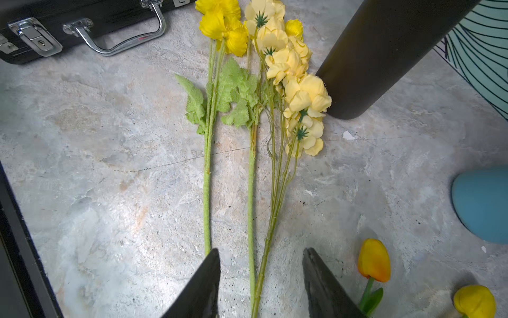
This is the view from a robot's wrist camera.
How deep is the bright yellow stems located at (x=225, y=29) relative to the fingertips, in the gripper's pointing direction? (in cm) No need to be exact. 26 centimeters
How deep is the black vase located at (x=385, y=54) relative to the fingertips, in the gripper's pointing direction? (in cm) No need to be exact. 16 centimeters
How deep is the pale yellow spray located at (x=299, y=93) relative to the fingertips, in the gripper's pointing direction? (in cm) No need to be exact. 17 centimeters
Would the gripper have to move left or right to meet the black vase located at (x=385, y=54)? right
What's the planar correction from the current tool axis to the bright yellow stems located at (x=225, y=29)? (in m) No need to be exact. 0.05 meters to the left; 0.13 meters up
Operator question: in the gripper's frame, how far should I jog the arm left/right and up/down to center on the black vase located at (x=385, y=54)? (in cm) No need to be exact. 14 centimeters to the right; 9 centimeters up
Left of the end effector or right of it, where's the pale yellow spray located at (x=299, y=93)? right
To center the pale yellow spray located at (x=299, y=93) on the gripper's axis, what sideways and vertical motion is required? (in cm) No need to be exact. 5 centimeters to the right; 5 centimeters up
